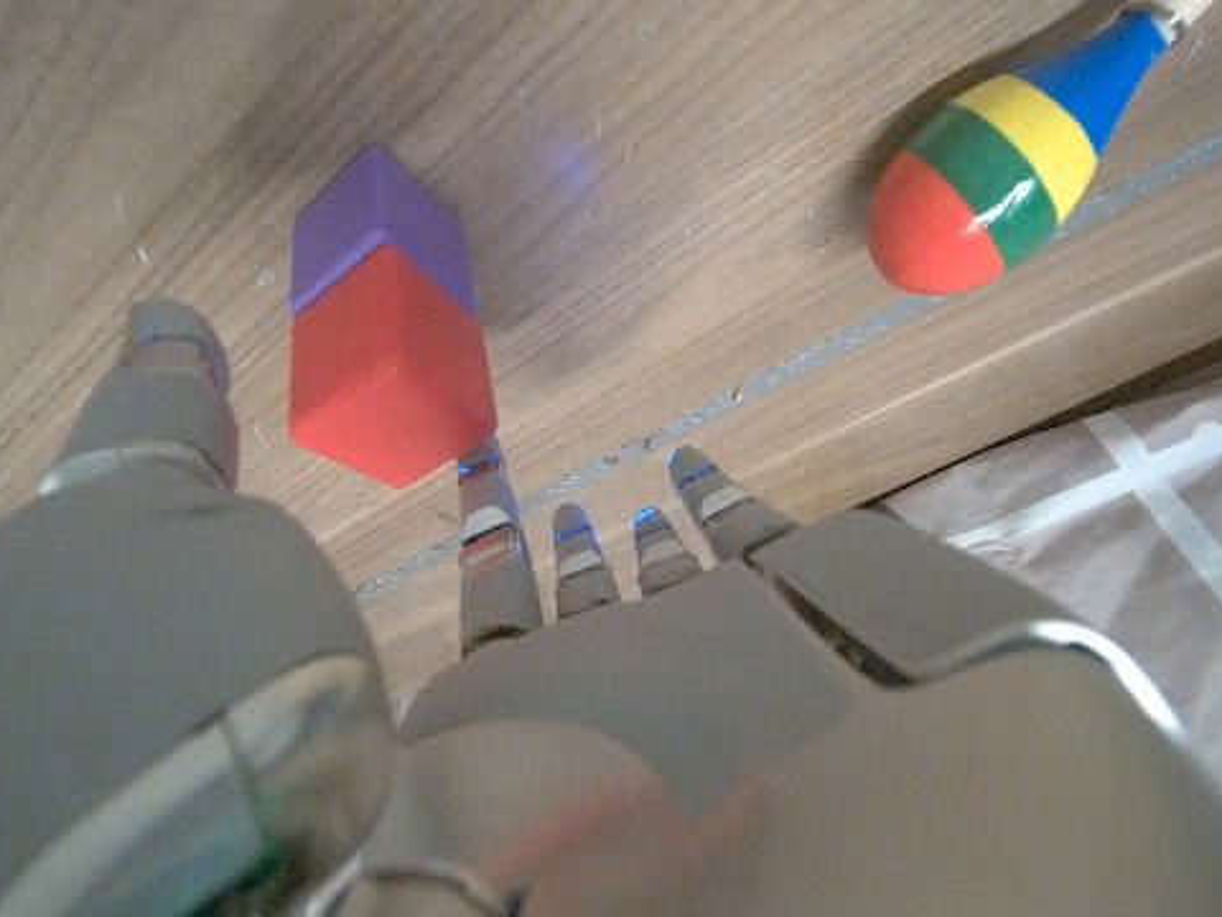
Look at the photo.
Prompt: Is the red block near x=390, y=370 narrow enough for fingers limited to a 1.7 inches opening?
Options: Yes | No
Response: No

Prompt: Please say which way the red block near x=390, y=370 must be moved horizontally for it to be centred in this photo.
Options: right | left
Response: right

